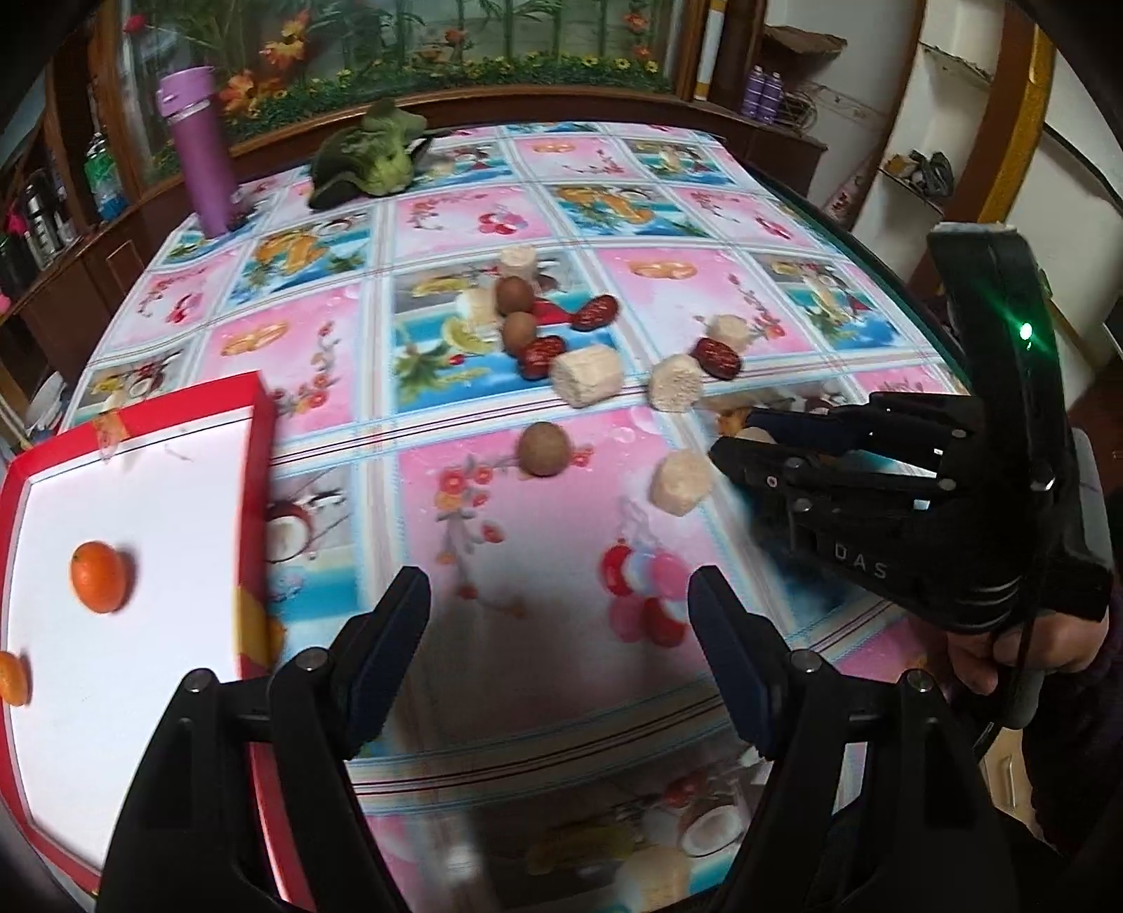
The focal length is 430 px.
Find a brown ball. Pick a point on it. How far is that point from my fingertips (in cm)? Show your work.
Where the fingertips would meet: at (555, 575), depth ≈ 13.1 cm
Brown ball: at (544, 451), depth ≈ 16.7 cm
Forward = object depth − fingertip depth = 16.7 − 13.1 = 3.6 cm
Right of the fingertips ≈ -0.4 cm
Down from the fingertips ≈ -3.9 cm
Total distance = √(forward² + right² + down²) = √(3.6² + (-0.4)² + (-3.9)²) = 5.3 cm
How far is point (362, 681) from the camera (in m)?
0.07
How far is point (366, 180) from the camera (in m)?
0.32
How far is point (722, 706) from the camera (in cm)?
12.8
